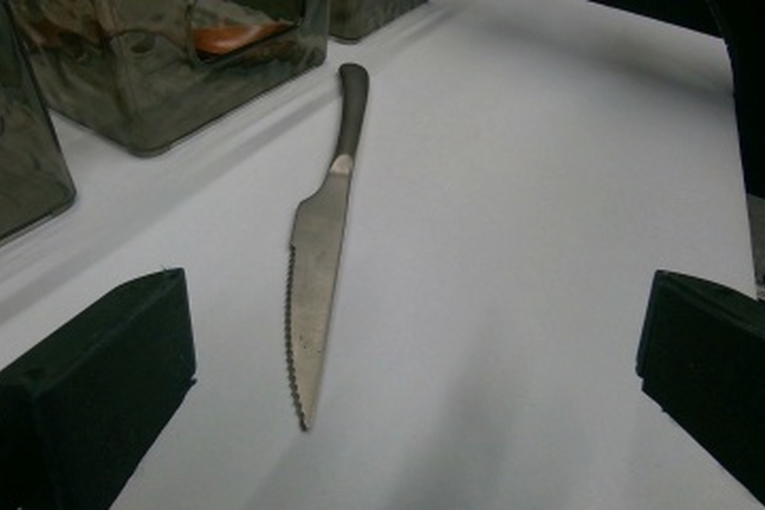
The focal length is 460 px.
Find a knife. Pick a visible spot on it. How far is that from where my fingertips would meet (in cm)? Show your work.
Where the fingertips would meet: at (413, 285), depth ≈ 11.4 cm
Knife: at (319, 224), depth ≈ 19.1 cm
Forward = object depth − fingertip depth = 19.1 − 11.4 = 7.7 cm
Right of the fingertips ≈ -3.2 cm
Down from the fingertips ≈ -2.0 cm
Distance = √(forward² + right² + down²) = √(7.7² + (-3.2)² + (-2.0)²) = 8.6 cm
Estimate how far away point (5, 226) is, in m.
0.16
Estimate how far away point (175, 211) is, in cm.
18.8
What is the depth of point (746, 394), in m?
0.07
